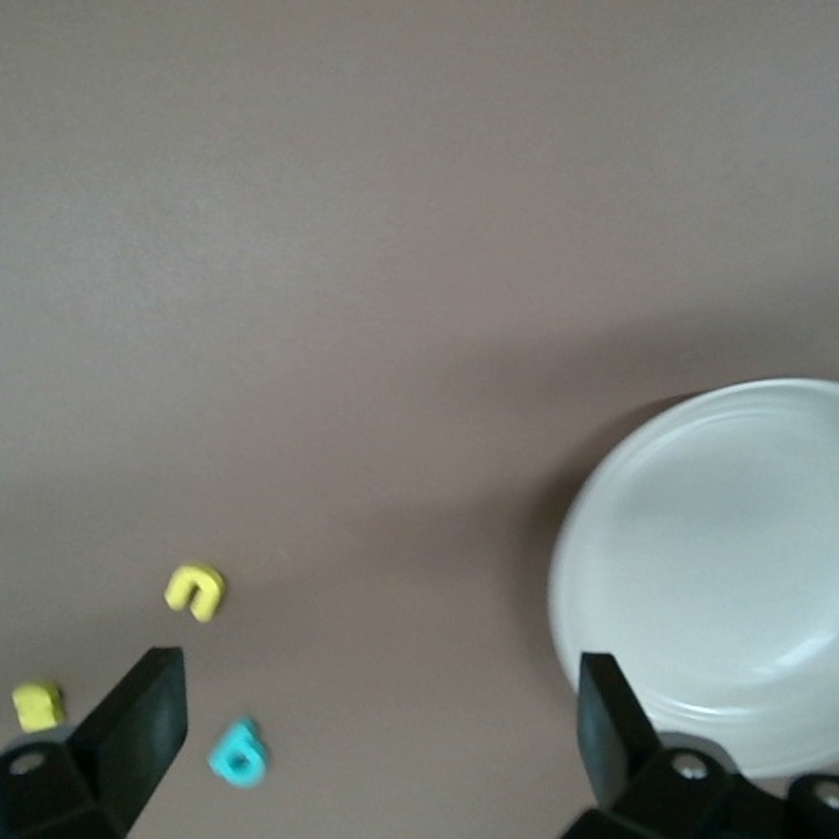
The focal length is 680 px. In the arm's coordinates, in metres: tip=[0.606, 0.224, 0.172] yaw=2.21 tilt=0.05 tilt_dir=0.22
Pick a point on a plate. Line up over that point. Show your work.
Plate: pixel (771, 551)
Spot straight below the gripper: (414, 486)
Offset right in the picture ≈ 0.177 m
Offset up in the picture ≈ -0.034 m
Picture right, in the arm's axes = (cos(yaw), sin(yaw)) = (cos(2.21), sin(2.21)) = (-0.597, 0.803)
Picture up, in the arm's axes = (-sin(yaw), cos(yaw)) = (-0.803, -0.597)
Move = offset right × picture right + offset up × picture up = 0.177 × (-0.597, 0.803) + (-0.034) × (-0.803, -0.597) = (-0.078, 0.162) m
Goal = tip + move = (0.606, 0.224) + (-0.078, 0.162) = (0.528, 0.386) m
Distance to move = √((-0.078)² + 0.162²) = 0.180 m
Lined up before moving (within 0.02 m)? 0.180 ≥ 0.02, so no
